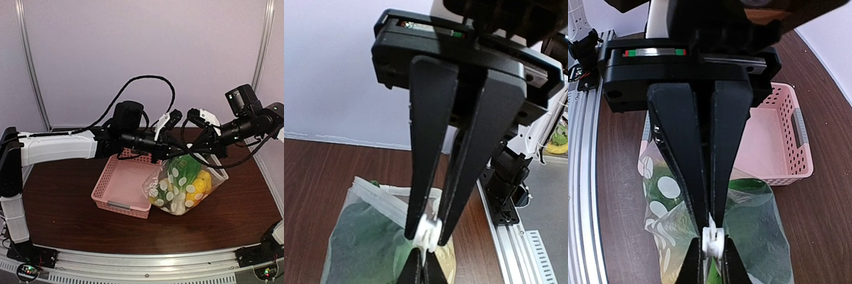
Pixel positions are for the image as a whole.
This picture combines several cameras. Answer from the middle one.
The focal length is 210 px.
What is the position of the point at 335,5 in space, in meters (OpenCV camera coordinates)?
(-0.225, -0.347, 0.407)

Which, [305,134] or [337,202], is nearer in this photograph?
[337,202]

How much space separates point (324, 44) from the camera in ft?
1.505

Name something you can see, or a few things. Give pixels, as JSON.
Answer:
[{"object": "zipper", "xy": [379, 197]}]

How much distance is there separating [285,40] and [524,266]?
80.5cm

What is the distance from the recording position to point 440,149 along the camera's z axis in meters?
0.083

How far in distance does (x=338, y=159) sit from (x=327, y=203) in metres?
0.146

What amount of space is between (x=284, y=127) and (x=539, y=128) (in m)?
0.730

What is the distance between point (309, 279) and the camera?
0.834 ft

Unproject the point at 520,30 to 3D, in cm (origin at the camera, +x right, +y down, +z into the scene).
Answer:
(3.0, -3.5, 5.4)

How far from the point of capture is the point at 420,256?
3.17 inches

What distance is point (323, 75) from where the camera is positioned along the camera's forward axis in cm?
50.6

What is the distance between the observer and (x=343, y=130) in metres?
0.612

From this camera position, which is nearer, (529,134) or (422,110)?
(422,110)

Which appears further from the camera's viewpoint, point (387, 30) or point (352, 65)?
point (352, 65)

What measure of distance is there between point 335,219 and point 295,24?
1.646ft

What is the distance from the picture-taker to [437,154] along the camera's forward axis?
8.3 cm

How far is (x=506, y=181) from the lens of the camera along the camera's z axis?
435mm
